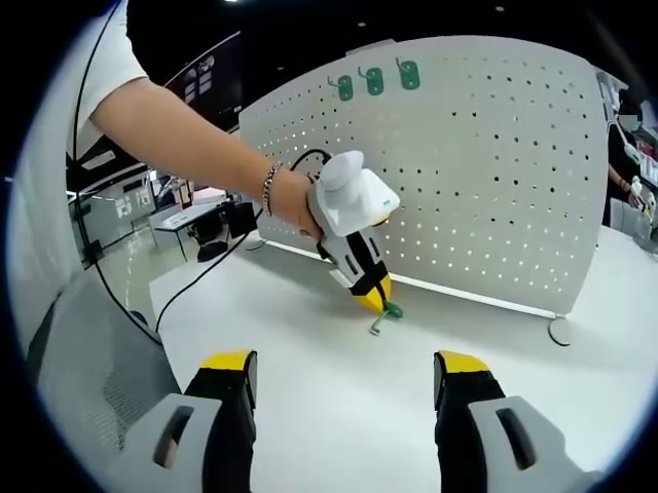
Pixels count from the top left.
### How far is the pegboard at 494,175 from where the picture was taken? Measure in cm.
20

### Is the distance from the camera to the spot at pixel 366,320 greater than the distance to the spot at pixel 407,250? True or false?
False.

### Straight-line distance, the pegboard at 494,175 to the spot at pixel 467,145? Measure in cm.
5

